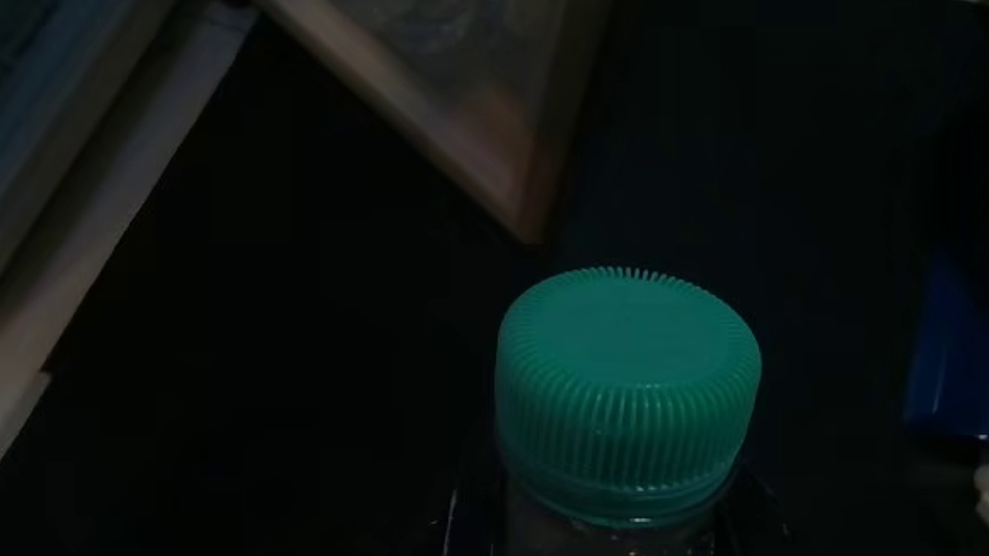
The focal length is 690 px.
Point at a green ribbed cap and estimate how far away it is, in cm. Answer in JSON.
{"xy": [626, 367], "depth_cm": 6.8}
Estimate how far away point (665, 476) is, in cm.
6.8
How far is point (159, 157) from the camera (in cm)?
76.0
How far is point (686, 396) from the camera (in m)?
0.066
